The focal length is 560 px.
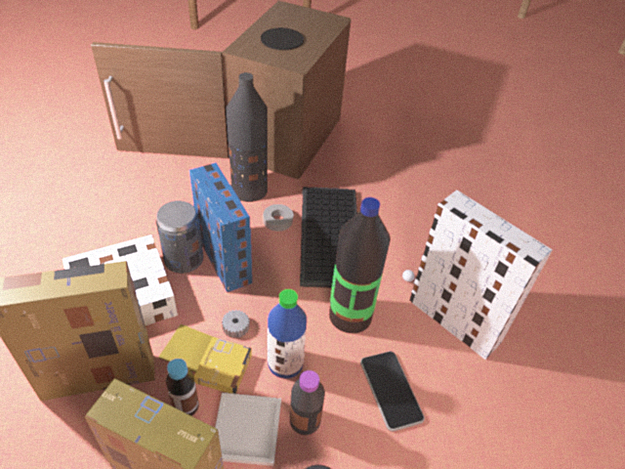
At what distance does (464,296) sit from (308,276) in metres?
0.32

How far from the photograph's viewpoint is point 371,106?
1646 mm

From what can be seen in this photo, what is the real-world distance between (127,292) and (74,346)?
0.495 ft

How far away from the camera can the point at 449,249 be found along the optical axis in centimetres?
100.0

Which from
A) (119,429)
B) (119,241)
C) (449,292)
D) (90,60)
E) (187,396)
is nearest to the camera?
(119,429)

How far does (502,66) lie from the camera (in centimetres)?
184.9

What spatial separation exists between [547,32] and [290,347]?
5.507 ft

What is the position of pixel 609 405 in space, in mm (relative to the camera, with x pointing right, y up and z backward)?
(544, -313, -1027)

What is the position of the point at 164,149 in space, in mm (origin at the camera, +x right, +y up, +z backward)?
(-377, 215, -1431)

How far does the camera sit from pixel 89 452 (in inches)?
36.05

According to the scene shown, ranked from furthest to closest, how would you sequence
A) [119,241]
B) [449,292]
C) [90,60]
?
[90,60] > [119,241] > [449,292]

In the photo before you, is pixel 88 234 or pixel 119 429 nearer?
pixel 119 429

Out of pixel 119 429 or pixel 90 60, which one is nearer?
pixel 119 429

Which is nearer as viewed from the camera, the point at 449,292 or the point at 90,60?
the point at 449,292

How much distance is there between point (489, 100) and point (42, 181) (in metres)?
1.27

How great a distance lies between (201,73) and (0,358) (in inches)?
28.01

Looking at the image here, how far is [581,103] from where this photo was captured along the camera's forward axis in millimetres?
1726

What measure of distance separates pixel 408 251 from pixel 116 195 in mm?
695

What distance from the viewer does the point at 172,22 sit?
75.79 inches

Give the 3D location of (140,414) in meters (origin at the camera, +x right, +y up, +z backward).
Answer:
(-0.227, -0.237, -0.741)

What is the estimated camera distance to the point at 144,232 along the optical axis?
4.118ft

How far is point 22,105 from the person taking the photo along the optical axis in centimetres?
155.4

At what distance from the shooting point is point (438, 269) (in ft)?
3.44
